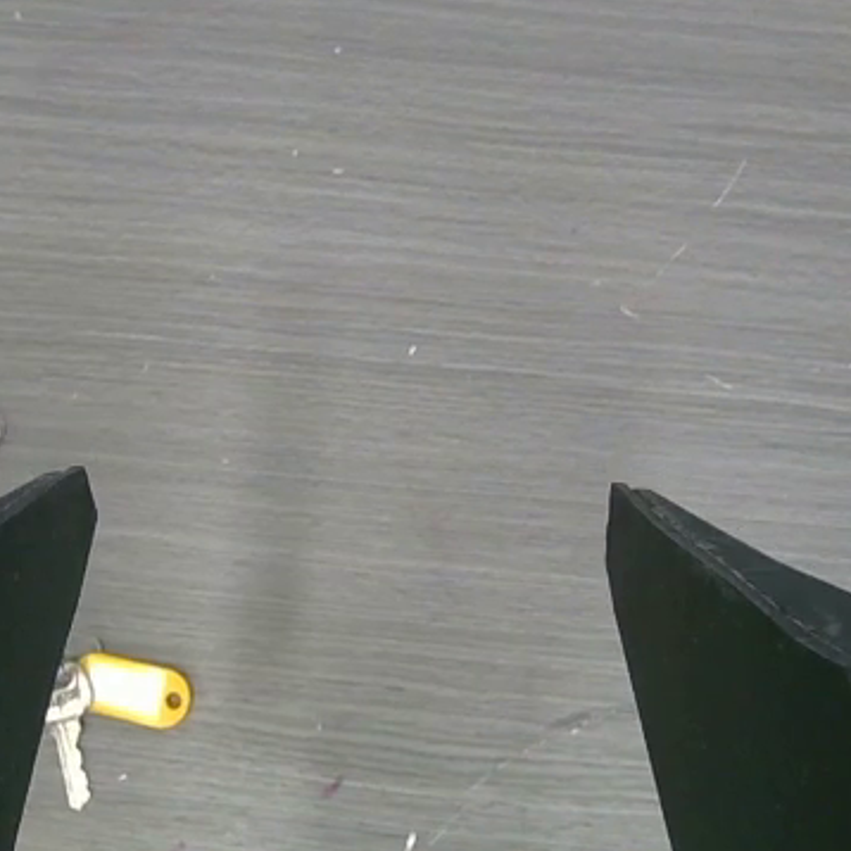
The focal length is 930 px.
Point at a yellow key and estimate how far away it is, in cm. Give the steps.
Position in the image: (136, 692)
Endpoints: (89, 680), (189, 704)
Apparent size = sqrt((189 - 89)^2 + (704 - 680)^2) = 103 px
Actual size ≈ 3.9 cm
Distance from the camera = focal length * actual size / apparent size = 930 * 3.9 / 103 = 35.2 cm
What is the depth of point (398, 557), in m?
0.374
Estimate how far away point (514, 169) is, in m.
0.423
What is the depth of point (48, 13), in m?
0.442
